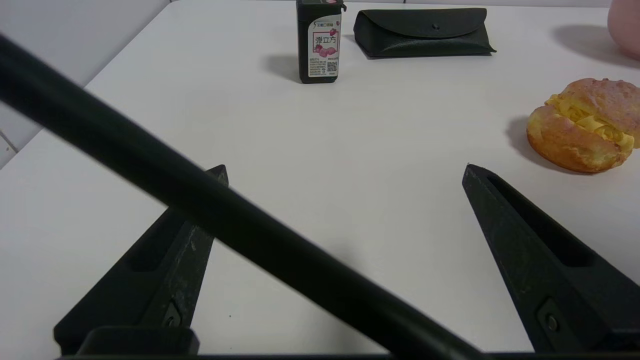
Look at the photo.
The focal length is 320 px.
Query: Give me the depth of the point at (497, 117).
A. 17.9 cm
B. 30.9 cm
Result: B
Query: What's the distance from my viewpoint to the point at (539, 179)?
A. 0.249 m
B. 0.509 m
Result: A
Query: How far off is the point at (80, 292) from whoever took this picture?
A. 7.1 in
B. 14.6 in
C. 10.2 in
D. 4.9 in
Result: A
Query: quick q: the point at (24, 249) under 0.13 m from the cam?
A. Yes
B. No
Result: B
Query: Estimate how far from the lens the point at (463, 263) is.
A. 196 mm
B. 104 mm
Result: A
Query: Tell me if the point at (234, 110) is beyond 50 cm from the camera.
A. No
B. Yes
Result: A
